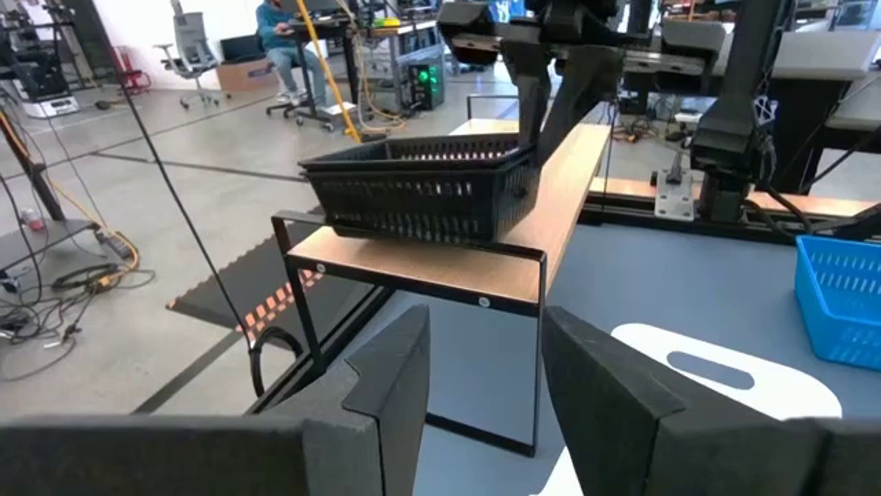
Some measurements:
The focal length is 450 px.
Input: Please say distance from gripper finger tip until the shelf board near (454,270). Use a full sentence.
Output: The shelf board near (454,270) sits 19.4 centimetres from the gripper's fingertips.
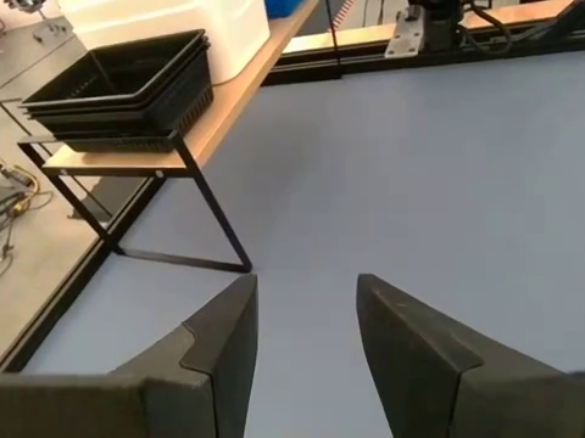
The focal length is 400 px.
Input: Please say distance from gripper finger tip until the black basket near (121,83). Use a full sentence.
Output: The black basket near (121,83) sits 39.9 centimetres from the gripper's fingertips.
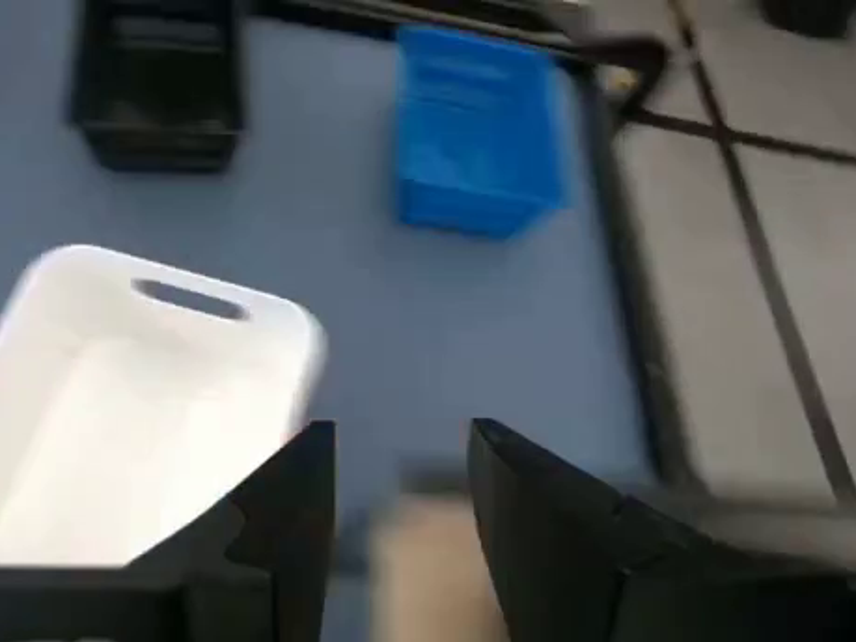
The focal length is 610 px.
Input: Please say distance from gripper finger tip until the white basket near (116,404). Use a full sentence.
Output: The white basket near (116,404) sits 27.4 centimetres from the gripper's fingertips.
